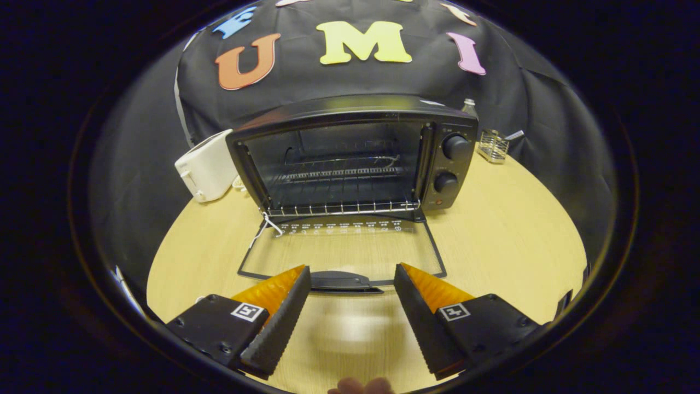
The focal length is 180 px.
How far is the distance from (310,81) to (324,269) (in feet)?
2.222

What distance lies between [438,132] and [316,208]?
0.687ft

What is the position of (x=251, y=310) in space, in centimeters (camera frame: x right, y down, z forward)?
(-5.2, 6.1, 6.3)

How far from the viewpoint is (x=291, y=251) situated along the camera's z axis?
10.19 inches

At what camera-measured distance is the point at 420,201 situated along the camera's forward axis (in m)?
0.270

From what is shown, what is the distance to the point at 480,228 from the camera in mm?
256

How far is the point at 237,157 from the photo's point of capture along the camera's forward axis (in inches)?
8.06

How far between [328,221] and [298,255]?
85mm

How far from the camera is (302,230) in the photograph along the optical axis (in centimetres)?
29.3

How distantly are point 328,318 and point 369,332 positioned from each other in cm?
5.3

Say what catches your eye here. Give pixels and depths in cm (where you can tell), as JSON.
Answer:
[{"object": "wire rack", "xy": [339, 206]}, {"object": "white toaster", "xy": [206, 166], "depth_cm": 31.9}, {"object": "small wire basket", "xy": [493, 145]}, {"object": "black toaster oven", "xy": [454, 164], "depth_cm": 21.6}, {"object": "person", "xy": [377, 387]}, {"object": "round wooden table", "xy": [508, 241]}]

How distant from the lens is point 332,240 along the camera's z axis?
273mm

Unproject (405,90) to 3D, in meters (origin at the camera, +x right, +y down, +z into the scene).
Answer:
(0.189, -0.487, 0.520)

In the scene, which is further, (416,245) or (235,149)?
(416,245)

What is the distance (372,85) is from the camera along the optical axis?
0.509m

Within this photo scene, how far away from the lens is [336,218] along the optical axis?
12.25 inches

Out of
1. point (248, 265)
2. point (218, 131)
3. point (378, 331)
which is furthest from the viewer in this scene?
point (218, 131)

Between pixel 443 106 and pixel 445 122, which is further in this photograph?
pixel 443 106
